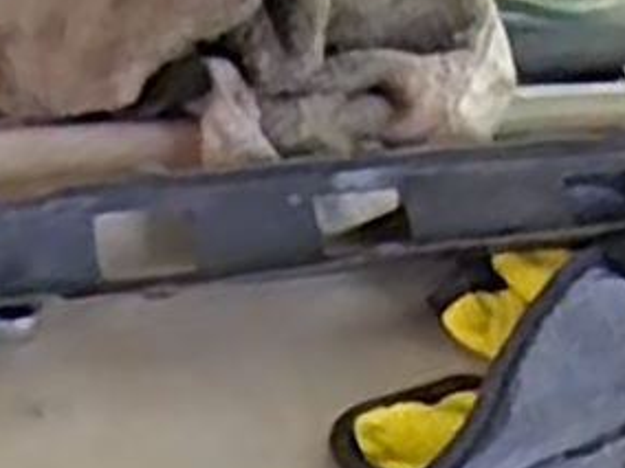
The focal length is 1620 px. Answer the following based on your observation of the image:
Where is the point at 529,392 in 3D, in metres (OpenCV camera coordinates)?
(0.061, 0.045, 0.455)

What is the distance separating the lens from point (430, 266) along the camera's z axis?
1.705ft

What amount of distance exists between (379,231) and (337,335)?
3.8 cm

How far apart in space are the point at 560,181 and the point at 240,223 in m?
0.10

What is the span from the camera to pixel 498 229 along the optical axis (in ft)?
1.71

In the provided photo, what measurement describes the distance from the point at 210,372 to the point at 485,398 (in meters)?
0.08

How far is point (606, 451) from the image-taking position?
43.9 centimetres

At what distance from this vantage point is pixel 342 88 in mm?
529

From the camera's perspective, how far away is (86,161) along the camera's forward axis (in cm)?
51.0

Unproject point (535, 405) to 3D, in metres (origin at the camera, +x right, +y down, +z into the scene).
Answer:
(0.063, 0.048, 0.451)

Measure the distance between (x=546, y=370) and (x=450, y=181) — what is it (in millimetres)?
81

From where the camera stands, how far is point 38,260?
483 millimetres

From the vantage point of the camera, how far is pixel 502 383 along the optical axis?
460 millimetres

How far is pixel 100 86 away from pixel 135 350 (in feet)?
0.27

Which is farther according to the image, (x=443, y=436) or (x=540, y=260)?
(x=540, y=260)

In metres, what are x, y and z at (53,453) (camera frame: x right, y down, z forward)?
(-0.073, 0.062, 0.455)

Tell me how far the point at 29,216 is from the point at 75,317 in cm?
3.5

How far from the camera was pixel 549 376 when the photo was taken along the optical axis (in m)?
0.46

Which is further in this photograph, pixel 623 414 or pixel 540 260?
pixel 540 260

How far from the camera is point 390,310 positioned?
508 millimetres
